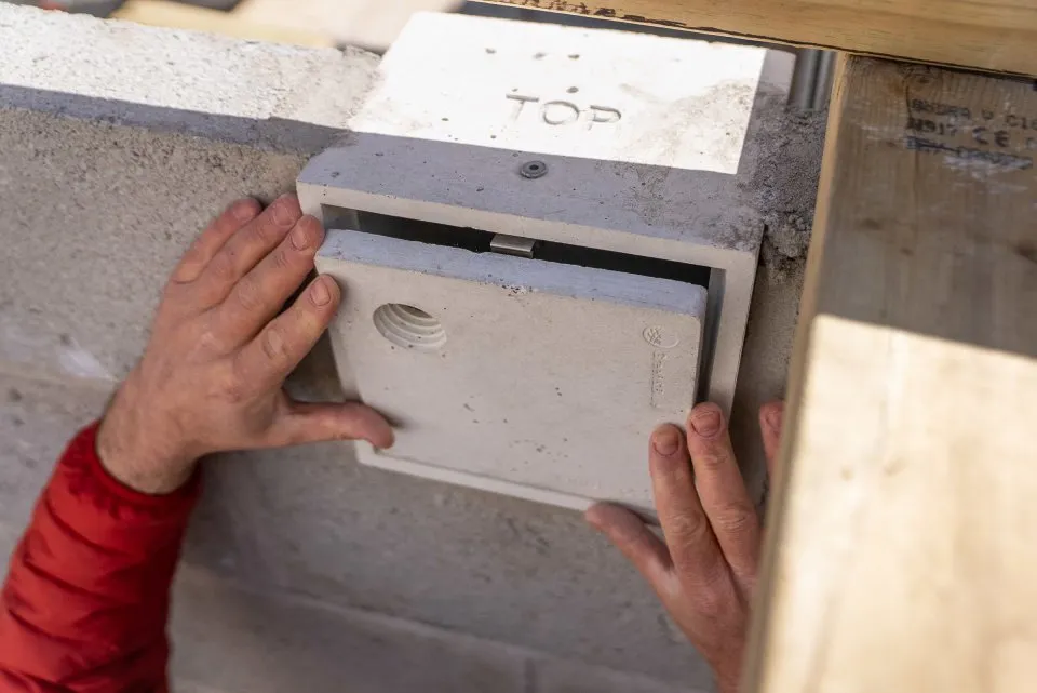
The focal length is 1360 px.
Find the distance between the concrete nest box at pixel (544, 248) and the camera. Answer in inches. 32.4
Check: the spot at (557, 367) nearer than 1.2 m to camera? yes
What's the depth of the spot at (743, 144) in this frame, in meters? 0.810
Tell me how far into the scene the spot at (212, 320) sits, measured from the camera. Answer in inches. 34.5
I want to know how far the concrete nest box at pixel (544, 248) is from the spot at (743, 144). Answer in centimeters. 13.4
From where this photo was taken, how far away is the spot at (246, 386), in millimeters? 888
